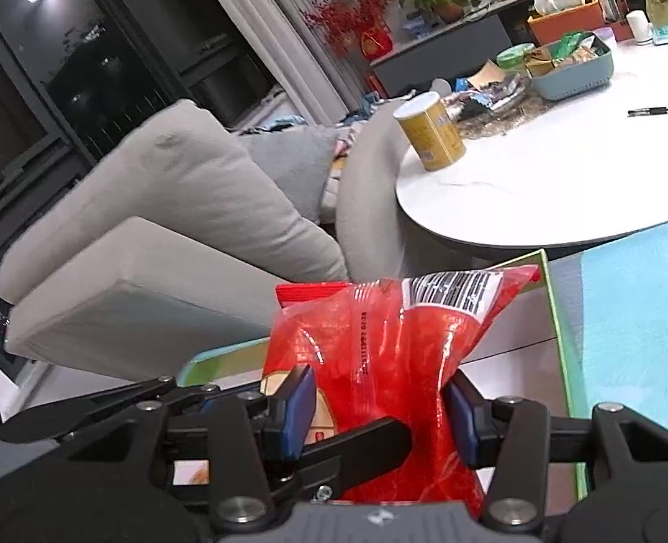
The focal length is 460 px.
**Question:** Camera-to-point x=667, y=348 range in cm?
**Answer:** 20 centimeters.

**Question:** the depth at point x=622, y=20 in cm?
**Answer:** 72 centimeters.

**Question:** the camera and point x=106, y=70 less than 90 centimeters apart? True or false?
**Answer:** False.

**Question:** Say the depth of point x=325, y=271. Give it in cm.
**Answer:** 65 centimeters.

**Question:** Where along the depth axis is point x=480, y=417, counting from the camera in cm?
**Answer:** 10 centimeters.

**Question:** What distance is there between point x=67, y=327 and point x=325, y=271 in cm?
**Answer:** 36 centimeters.

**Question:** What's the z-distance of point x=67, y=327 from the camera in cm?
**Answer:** 53 centimeters.

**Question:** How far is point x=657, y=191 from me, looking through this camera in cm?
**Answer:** 41 centimeters.

